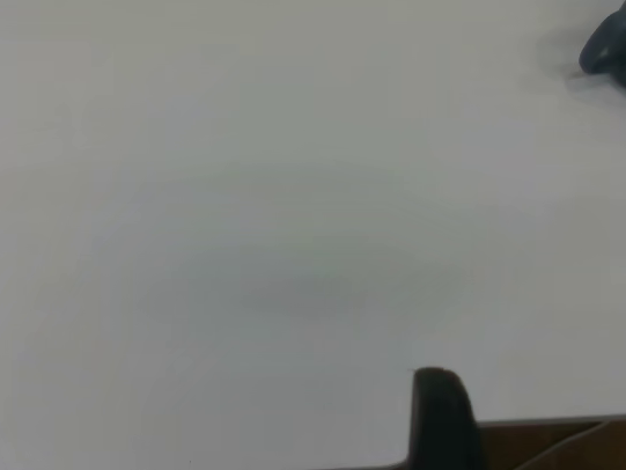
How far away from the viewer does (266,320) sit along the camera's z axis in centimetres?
48.9

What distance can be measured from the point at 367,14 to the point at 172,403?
36.0cm

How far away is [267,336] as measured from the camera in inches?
19.05

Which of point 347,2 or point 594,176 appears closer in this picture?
point 594,176

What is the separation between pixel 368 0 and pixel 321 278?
0.862 ft

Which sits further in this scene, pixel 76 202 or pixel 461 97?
pixel 461 97

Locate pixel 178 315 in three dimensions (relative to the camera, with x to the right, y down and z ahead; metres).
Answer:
(-0.093, 0.056, 0.492)

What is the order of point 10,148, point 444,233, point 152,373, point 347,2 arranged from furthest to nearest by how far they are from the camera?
point 347,2 → point 10,148 → point 444,233 → point 152,373

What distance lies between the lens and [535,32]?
0.60 metres

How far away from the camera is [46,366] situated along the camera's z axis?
477 millimetres

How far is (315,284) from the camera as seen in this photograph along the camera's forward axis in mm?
501

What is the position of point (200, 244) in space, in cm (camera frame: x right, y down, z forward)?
(-8.2, 0.7, 51.6)

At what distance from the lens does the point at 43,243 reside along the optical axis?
519 mm

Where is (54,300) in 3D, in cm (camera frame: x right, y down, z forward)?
(-18.0, 4.6, 49.9)

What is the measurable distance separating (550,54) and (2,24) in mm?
457

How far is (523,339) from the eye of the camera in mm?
479

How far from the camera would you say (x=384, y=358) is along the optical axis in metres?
0.47

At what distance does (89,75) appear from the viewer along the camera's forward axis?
0.59 m

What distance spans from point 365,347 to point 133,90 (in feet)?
0.93

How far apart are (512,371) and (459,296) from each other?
61 millimetres

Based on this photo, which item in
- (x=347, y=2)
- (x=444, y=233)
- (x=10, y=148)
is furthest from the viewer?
(x=347, y=2)

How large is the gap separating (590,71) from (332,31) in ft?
0.69

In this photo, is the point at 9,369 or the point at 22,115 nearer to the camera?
the point at 9,369
